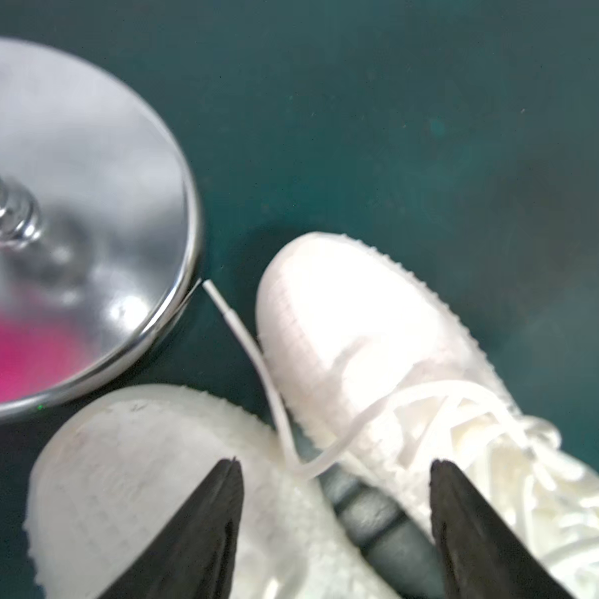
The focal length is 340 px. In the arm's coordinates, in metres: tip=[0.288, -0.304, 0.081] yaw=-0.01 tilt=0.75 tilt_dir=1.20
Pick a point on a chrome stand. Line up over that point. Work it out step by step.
Chrome stand: at (95, 181)
Going straight down, the gripper lands at: (301, 446)
Gap right in the picture ~ -0.086 m
Gap up in the picture ~ 0.099 m
Picture right, in the arm's axes = (cos(yaw), sin(yaw)) = (cos(-0.01), sin(-0.01)) = (1.000, -0.010)
Picture up, in the arm's axes = (-sin(yaw), cos(yaw)) = (0.010, 1.000)
Move = gap right * picture right + gap up * picture up = -0.086 * (1.000, -0.010) + 0.099 * (0.010, 1.000) = (-0.085, 0.100) m
New position = tip + move = (0.288, -0.304) + (-0.085, 0.100) = (0.203, -0.204) m
Distance to move = sqrt((-0.085)**2 + 0.100**2) = 0.131 m
Lined up to begin with (within 0.02 m)? 0.131 >= 0.02, so no
